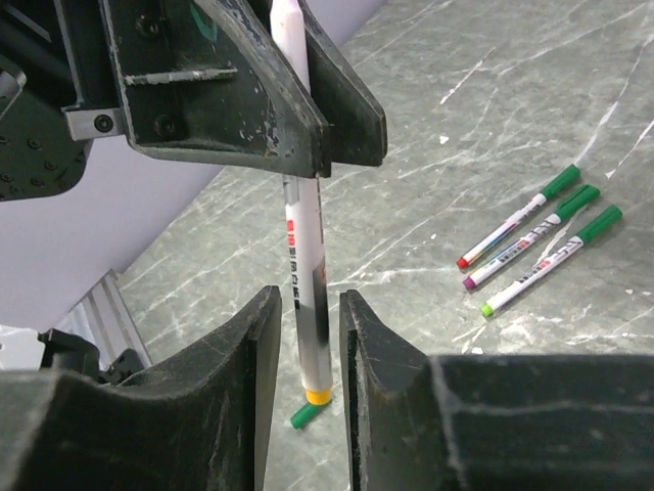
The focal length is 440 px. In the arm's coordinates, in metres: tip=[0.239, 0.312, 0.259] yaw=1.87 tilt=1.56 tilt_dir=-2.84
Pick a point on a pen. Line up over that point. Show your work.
Pen: at (306, 266)
Spot straight below the gripper: (483, 464)
Offset right in the image ≈ 0.012 m, after correcting for the viewing angle (in raw pixels, the point is left of the landing spot)
Offset up in the image ≈ -0.006 m, after correcting for the viewing angle (in raw pixels, the point is above the landing spot)
Image right, in the arm's axes = (cos(yaw), sin(yaw)) = (cos(1.87), sin(1.87)) = (-0.295, 0.956)
Image up, in the arm's axes = (-sin(yaw), cos(yaw)) = (-0.956, -0.295)
Move = offset right * image right + offset up * image up = 0.012 * (-0.295, 0.956) + (-0.006) * (-0.956, -0.295) = (0.002, 0.013) m
Target = tip + move = (0.239, 0.312) + (0.002, 0.013) = (0.241, 0.325) m
Length of the move = sqrt(0.002^2 + 0.013^2) = 0.013 m
Lined up before moving (within 0.02 m)? 0.013 < 0.02, so yes
